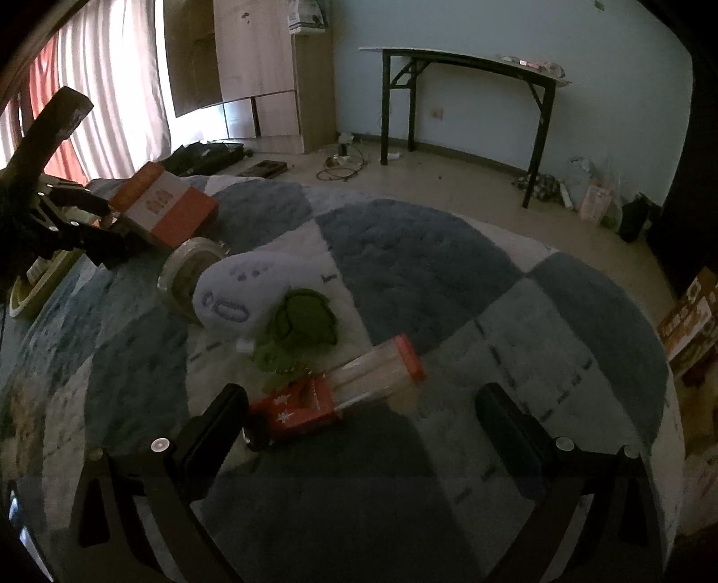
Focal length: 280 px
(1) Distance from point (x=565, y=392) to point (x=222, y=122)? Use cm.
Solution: 253.0 centimeters
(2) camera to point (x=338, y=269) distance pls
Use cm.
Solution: 18.0 centimeters
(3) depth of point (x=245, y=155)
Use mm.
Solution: 1850 millimeters
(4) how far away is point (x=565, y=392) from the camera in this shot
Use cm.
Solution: 10.9 centimeters
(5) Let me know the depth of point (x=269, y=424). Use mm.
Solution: 106 millimeters
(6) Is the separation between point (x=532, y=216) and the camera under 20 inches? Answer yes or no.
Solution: no
